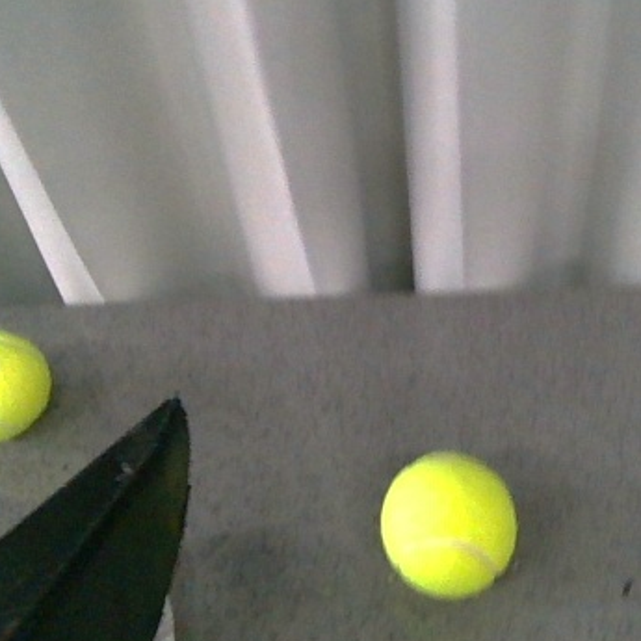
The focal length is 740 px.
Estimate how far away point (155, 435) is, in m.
0.089
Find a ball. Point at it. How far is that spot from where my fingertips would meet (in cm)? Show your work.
Where the fingertips would meet: pixel (424, 424), depth ≈ 10.0 cm
Ball: pixel (450, 526), depth ≈ 34.9 cm
Ahead = object depth - fingertip depth = 34.9 - 10.0 = 24.9 cm
Right of the fingertips ≈ 3.2 cm
Down from the fingertips ≈ 10.5 cm
Distance = √(ahead² + right² + down²) = √(24.9² + 3.2² + 10.5²) = 27.2 cm
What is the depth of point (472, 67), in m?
0.436
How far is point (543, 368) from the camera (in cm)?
49.6
